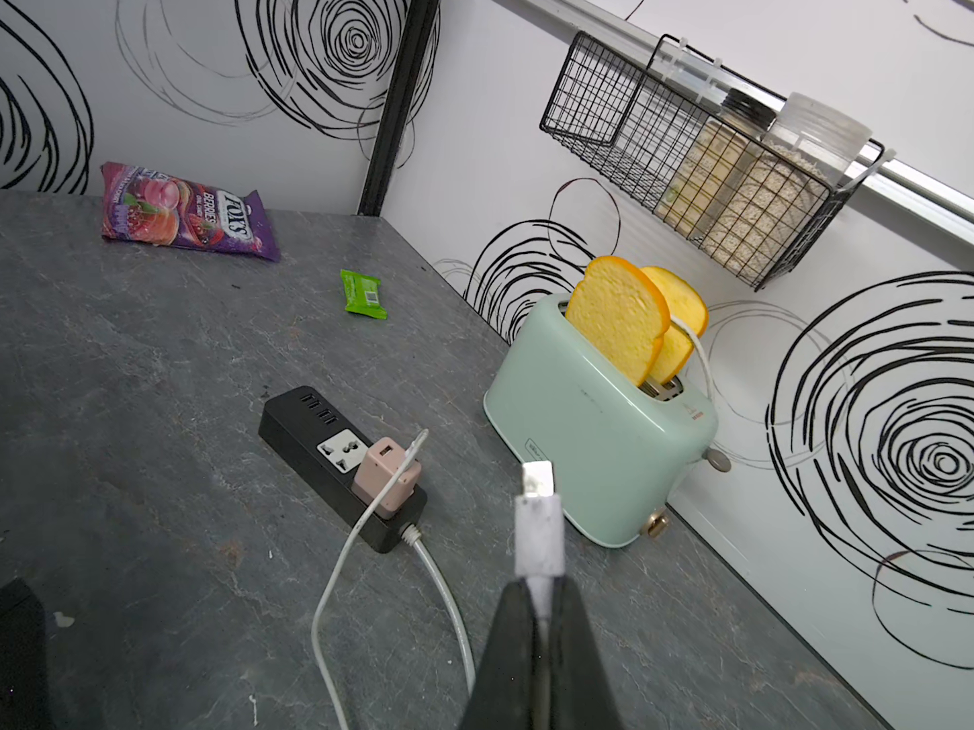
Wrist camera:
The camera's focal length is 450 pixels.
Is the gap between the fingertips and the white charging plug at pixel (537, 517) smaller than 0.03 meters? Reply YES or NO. YES
